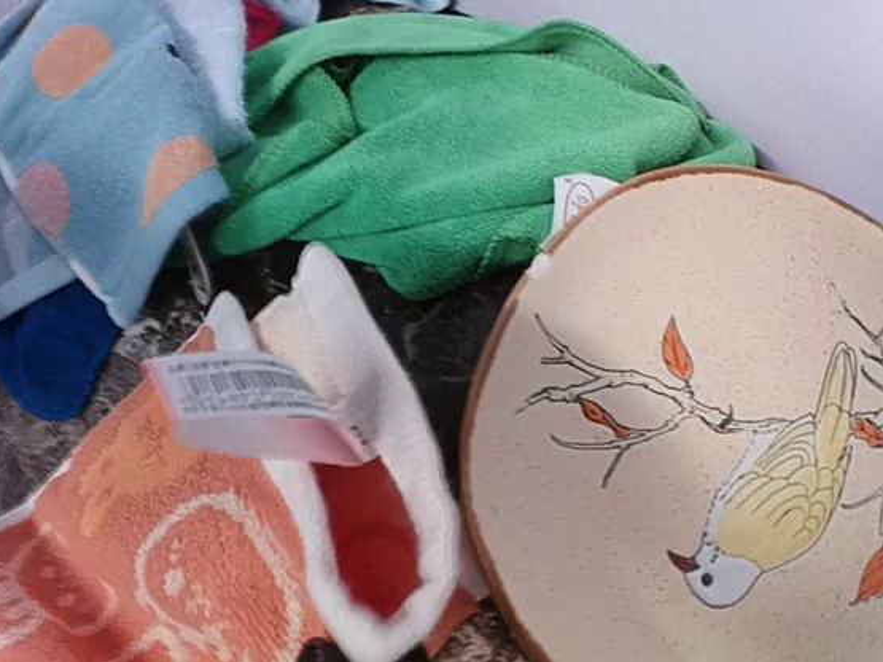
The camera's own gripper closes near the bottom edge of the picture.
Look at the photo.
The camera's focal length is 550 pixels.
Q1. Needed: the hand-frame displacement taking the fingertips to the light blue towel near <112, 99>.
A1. 11.5cm to the left, 11.4cm up, 18.2cm forward

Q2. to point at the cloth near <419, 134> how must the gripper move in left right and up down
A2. 2.1cm to the right, 9.0cm up

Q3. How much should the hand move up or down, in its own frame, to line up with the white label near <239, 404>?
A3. 4.8cm up

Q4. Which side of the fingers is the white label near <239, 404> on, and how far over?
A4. 1.9cm to the left

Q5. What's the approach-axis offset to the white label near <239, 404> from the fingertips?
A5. 1.1cm

